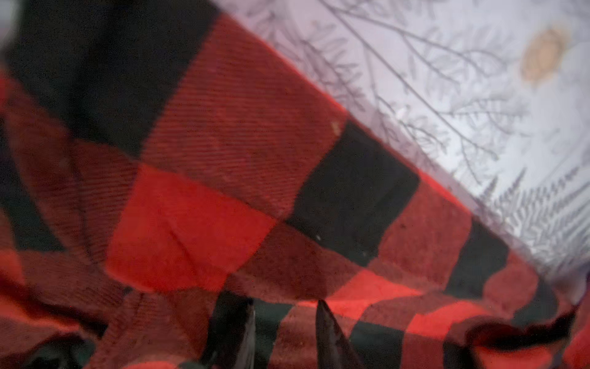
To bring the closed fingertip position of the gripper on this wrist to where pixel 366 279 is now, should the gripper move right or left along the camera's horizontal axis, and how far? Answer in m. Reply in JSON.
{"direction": "right", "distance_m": 0.035}

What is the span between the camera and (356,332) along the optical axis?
0.111 m

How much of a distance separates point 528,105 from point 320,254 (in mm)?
108

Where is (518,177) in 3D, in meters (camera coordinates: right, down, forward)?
(0.118, -0.006, 0.105)

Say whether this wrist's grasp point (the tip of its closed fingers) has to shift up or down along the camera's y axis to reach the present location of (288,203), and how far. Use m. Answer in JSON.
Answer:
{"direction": "up", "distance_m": 0.047}

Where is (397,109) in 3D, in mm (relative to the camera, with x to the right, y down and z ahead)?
(39, -27, 75)

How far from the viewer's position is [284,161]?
2.46 inches

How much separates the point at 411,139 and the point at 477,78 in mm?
31

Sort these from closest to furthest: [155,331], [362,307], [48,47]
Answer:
1. [48,47]
2. [155,331]
3. [362,307]

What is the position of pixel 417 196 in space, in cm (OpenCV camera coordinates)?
(5.4, 0.3, 8.6)

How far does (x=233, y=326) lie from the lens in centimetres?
7.7

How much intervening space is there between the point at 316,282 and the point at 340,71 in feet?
0.244

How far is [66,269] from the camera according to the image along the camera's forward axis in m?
0.063

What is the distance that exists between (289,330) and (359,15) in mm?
117

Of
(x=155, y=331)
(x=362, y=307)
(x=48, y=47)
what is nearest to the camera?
(x=48, y=47)

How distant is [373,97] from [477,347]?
0.193m

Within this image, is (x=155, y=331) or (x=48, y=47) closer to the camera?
(x=48, y=47)

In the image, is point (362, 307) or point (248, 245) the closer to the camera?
point (248, 245)

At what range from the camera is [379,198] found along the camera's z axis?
7.9 centimetres

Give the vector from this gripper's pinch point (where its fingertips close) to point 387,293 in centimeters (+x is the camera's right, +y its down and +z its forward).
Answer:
(4.9, -0.4, 0.6)

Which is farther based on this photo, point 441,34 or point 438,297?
point 438,297

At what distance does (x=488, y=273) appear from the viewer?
0.386ft

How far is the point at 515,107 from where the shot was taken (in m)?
0.087

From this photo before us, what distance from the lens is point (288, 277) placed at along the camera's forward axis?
3.20 inches

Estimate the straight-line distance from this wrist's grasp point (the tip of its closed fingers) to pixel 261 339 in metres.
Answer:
0.018

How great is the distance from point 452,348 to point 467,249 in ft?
0.280

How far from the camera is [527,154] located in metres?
0.100
